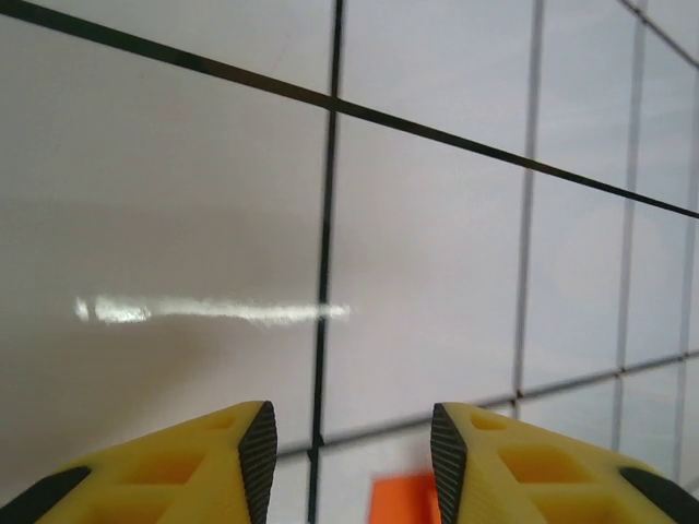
[request] Find the depth of the surface at (163, 212). Use centimetres.
[reply] 9.9 centimeters
[request] The surface at (655, 78) and the surface at (334, 369): which is further from the camera?
[reply] the surface at (655, 78)
[request] What is the depth value of the surface at (340, 32), in centimetres?
[reply] 12.5 centimeters
[request] Distance of the surface at (389, 49) from the lens, in centimetres?
[reply] 13.6 centimeters
[request] camera to the surface at (613, 230) distance pls
Use centimetres.
[reply] 23.0 centimeters
